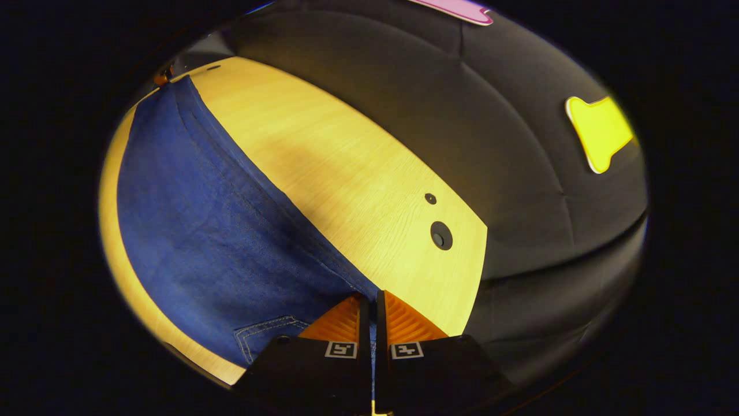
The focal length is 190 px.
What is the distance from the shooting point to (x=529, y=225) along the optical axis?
28.9 cm

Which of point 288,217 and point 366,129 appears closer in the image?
point 288,217

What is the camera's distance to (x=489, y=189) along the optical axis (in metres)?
0.296

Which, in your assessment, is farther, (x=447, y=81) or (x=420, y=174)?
(x=420, y=174)

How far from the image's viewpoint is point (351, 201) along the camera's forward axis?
221mm

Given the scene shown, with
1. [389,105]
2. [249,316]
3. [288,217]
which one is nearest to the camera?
[249,316]

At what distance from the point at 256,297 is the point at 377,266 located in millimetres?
132

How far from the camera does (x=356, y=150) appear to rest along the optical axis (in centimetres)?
26.3

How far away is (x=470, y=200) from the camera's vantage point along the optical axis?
0.348 meters

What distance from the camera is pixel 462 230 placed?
314 millimetres

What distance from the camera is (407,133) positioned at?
0.300 metres

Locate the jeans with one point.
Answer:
(190,219)

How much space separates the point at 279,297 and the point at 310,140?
0.220 m

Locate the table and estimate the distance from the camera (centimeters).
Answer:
[346,173], 23.5 centimeters

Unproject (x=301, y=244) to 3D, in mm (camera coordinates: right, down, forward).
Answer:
(-60, 31, 150)

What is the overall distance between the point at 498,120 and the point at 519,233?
0.292 metres

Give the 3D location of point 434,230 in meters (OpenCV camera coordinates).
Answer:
(0.099, 0.031, 0.274)

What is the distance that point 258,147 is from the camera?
0.607ft

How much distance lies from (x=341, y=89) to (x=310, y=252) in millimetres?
328
